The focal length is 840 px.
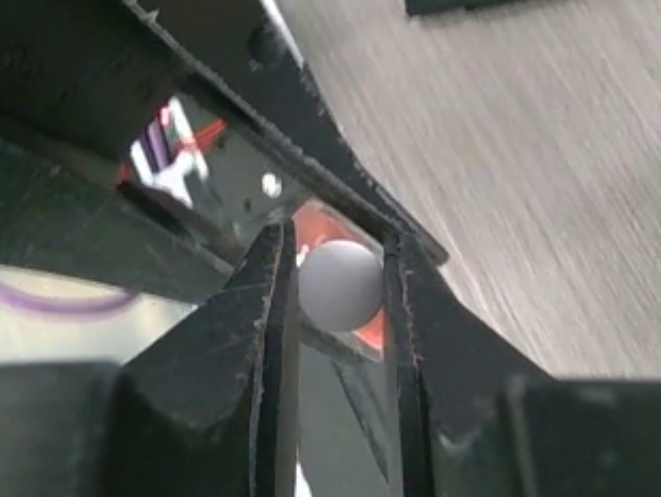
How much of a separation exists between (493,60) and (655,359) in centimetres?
17.1

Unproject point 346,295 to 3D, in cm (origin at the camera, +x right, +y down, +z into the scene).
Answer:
(0.3, 0.7, 14.0)

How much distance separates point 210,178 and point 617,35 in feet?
0.80

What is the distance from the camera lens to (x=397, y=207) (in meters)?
0.19

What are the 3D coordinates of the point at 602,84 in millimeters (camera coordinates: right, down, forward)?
(139, -83, 414)

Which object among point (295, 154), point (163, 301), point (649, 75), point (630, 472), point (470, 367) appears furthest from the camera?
point (163, 301)

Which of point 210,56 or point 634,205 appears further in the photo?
point 634,205

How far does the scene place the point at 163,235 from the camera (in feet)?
0.52

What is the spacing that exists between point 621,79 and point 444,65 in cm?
9.4

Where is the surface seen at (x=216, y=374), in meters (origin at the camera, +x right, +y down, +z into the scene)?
(-0.011, 0.012, 0.084)

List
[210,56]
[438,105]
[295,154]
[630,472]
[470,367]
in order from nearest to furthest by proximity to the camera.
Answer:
[630,472] → [470,367] → [210,56] → [295,154] → [438,105]

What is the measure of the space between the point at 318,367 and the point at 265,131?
1.058 feet

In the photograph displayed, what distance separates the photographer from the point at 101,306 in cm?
53.0

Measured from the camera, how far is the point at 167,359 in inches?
3.47

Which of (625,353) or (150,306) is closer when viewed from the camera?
(625,353)

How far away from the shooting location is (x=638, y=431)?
0.109ft

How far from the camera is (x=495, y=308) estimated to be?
1.430ft

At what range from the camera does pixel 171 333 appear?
0.314 ft

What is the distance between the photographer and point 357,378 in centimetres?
46.2

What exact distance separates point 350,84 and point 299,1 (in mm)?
61

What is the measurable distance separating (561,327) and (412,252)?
31.5 centimetres

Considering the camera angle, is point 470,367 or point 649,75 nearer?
point 470,367

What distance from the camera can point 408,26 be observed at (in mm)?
454
